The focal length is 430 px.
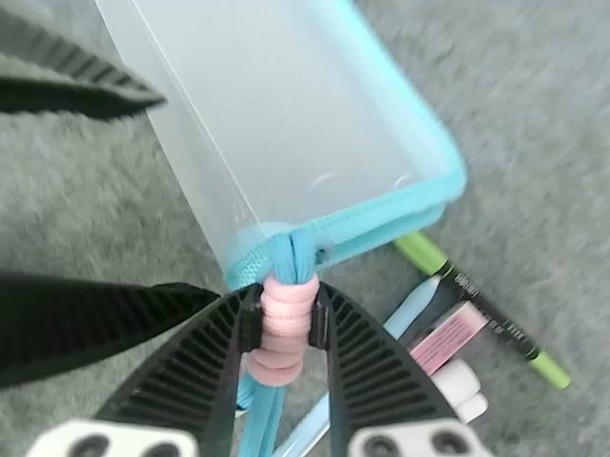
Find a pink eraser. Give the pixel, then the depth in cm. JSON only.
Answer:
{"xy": [449, 341], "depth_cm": 24.2}

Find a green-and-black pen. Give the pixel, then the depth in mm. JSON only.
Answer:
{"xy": [485, 313], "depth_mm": 250}

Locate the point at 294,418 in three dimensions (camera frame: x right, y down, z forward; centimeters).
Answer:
(-1.1, 10.6, 24.1)

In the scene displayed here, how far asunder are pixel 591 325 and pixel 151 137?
28.2 centimetres

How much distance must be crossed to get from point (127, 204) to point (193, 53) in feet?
0.307

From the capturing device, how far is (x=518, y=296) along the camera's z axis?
0.254 metres

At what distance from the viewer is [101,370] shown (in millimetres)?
241

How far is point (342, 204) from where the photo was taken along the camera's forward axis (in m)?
0.225

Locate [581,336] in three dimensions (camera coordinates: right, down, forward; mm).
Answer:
(157, 63, 253)

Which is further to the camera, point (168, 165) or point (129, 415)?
point (168, 165)

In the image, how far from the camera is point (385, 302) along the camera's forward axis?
251mm

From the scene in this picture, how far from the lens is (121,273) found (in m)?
0.247

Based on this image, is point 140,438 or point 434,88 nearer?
point 140,438

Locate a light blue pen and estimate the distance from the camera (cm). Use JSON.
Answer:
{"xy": [412, 304], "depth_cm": 24.4}

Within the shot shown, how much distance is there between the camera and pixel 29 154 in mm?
251

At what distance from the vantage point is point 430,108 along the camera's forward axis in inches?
9.92

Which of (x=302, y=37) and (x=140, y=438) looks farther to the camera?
(x=302, y=37)

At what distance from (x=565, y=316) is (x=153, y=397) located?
0.812 ft

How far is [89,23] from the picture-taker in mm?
250

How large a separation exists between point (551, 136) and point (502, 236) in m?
0.065
